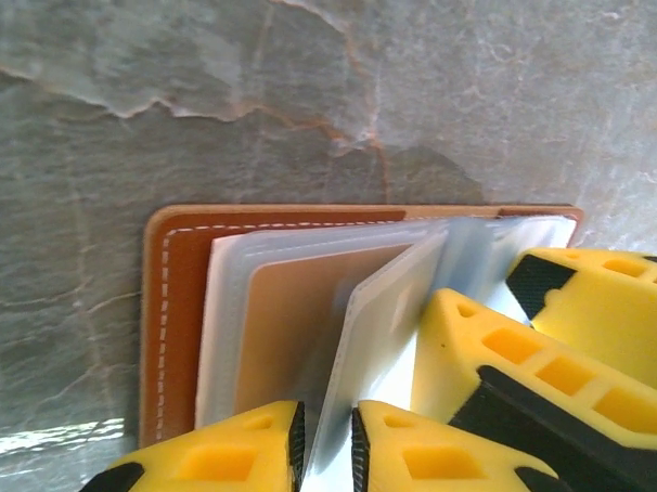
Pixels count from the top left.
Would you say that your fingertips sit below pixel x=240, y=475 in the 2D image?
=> no
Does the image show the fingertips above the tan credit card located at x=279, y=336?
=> no
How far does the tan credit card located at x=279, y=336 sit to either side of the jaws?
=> left by 1.0 centimeters
